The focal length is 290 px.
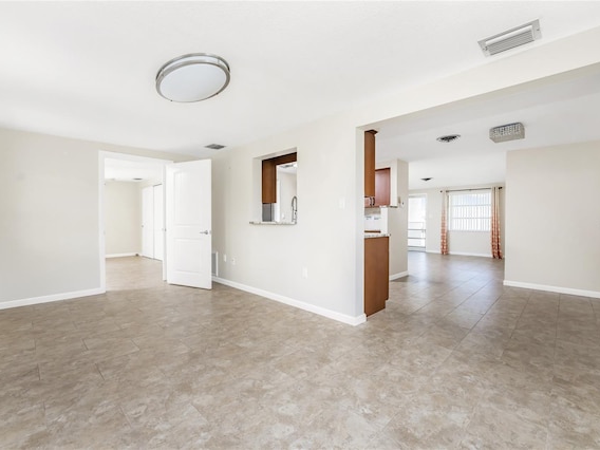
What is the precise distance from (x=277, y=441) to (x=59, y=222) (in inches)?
172

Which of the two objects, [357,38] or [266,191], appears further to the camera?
[266,191]

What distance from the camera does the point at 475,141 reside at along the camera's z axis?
4.43 metres

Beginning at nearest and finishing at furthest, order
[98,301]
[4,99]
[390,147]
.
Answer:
[4,99]
[98,301]
[390,147]

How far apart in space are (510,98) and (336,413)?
10.2 ft

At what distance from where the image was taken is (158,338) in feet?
9.07

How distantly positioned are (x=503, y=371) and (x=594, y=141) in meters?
4.36

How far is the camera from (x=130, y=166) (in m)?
6.50

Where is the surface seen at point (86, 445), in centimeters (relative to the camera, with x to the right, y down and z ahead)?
(-106, 109, 144)

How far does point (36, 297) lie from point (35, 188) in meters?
1.47

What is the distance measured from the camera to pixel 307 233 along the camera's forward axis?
3639 mm

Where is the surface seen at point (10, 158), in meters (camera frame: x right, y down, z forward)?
(-3.76, -0.86, 3.77)

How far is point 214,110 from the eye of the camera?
3174mm

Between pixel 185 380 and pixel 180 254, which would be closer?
pixel 185 380

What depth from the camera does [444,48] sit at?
2010mm

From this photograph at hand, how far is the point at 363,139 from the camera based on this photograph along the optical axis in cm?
324

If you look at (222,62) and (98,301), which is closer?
(222,62)

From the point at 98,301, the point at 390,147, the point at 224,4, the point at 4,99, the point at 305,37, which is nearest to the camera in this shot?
the point at 224,4

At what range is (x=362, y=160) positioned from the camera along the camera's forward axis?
318 cm

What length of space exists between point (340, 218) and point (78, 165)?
12.8ft

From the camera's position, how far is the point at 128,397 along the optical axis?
183cm

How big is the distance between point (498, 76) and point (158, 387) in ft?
10.7

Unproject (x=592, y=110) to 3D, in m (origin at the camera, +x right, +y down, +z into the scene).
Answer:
(3.21, -1.26, 3.20)
